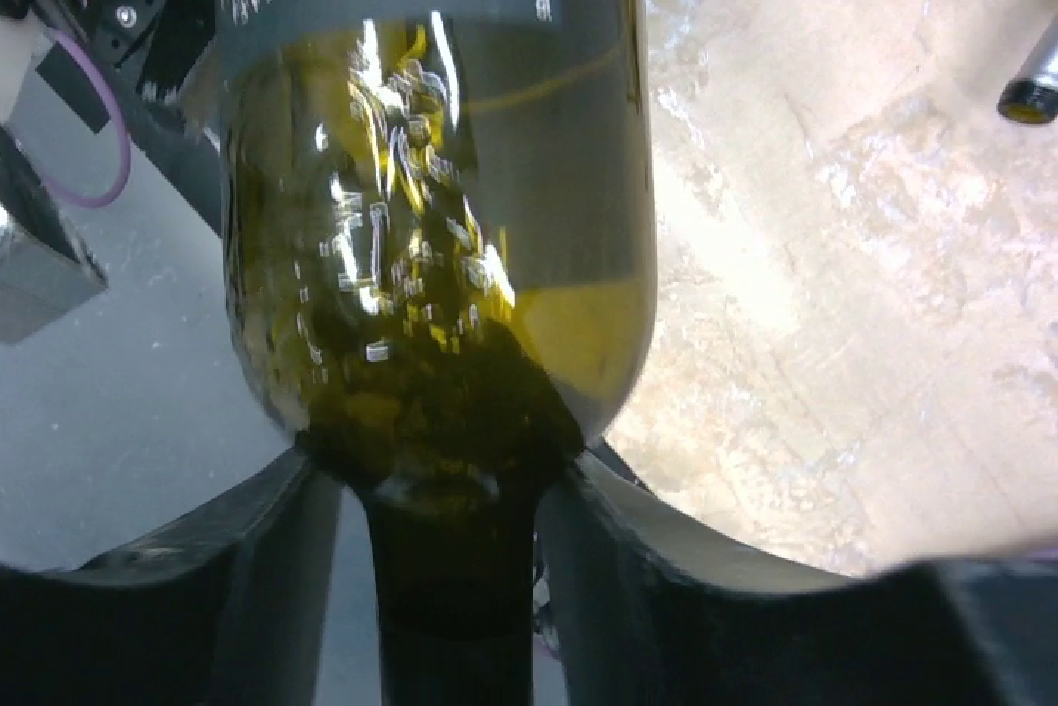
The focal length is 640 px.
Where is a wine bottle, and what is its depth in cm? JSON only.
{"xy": [434, 126], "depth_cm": 9.0}
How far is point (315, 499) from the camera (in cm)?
10.8
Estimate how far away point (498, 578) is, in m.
0.111
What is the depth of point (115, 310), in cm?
50.7
